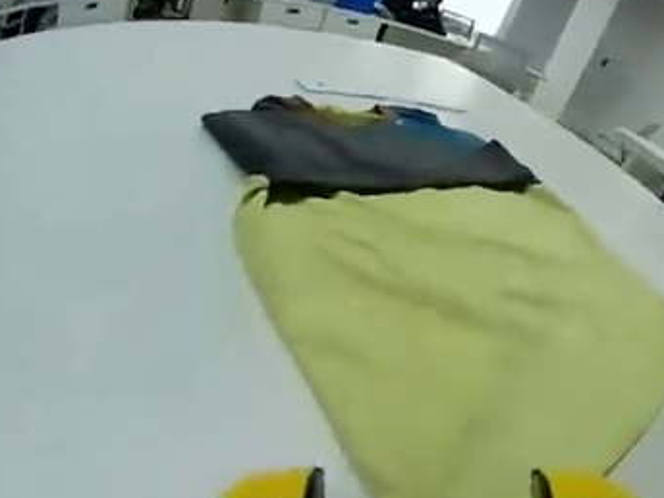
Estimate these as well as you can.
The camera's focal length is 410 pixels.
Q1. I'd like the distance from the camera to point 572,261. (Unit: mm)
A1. I'd say 300 millimetres.

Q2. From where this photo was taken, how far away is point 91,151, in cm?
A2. It's about 28.4 centimetres away.

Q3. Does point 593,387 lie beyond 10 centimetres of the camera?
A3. yes

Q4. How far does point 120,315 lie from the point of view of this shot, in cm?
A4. Somewhere near 17.2 centimetres.

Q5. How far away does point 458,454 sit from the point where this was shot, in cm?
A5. Roughly 14.6 centimetres.

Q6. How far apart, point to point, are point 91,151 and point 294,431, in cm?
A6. Looks like 27.5 centimetres.

